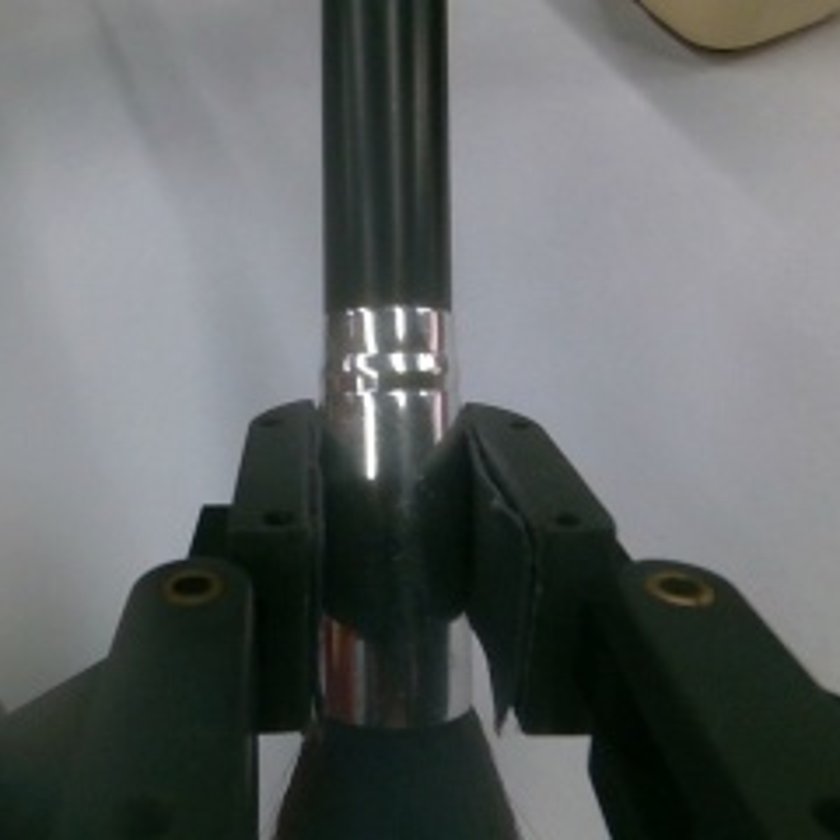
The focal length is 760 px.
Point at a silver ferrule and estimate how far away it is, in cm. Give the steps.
Pixel: (397, 638)
Edge pixels: (393, 309), (393, 726)
Span in the image = 726 - 309 = 417 px
Actual span ≈ 4.8 cm
Depth = focal length · actual span / span in the image = 760 · 4.8 / 417 = 8.7 cm
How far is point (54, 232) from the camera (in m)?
0.264
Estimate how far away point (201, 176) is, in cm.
27.0
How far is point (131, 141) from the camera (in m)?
0.285
